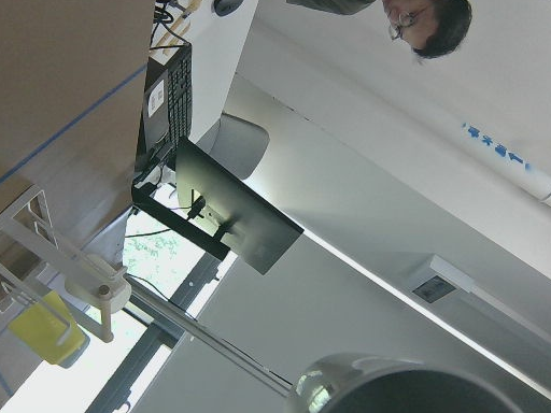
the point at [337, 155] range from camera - 2.44 metres
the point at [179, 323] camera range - 1.33 metres
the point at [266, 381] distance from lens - 1.33 metres
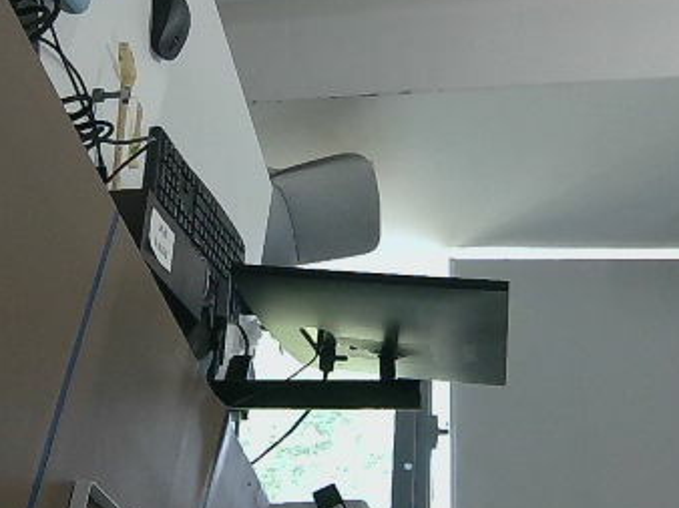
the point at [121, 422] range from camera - 0.84 metres
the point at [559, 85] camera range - 2.37 metres
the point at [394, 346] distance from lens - 1.29 metres
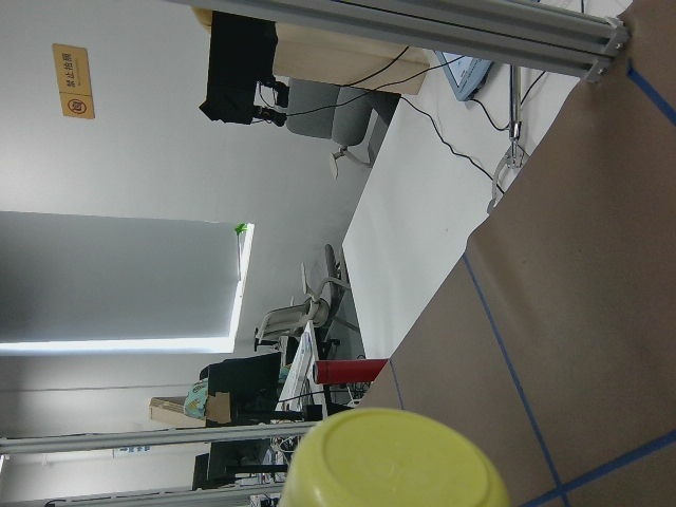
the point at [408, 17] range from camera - 0.49 metres
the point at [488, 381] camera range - 0.80 metres
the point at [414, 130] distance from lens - 1.33 metres
